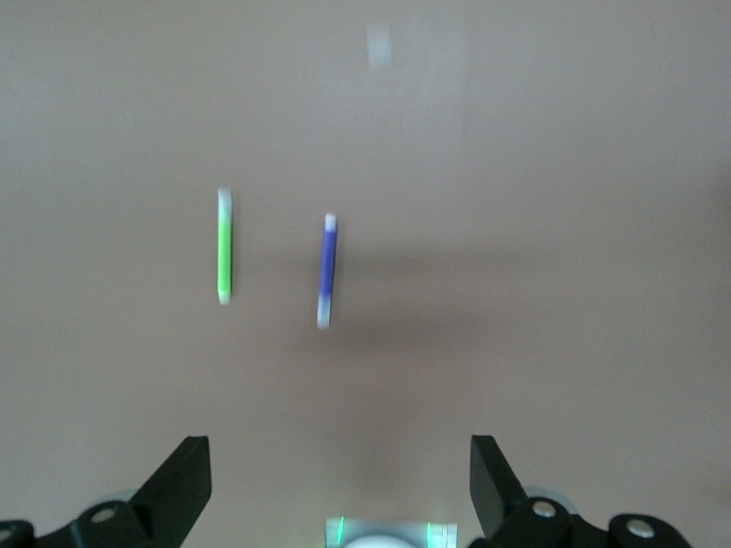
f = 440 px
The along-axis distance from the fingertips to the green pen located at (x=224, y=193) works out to 14.7 in.
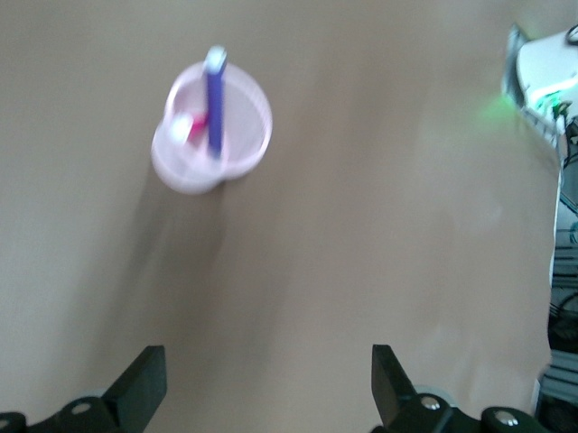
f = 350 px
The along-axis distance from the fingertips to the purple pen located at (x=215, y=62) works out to 3.9 in.
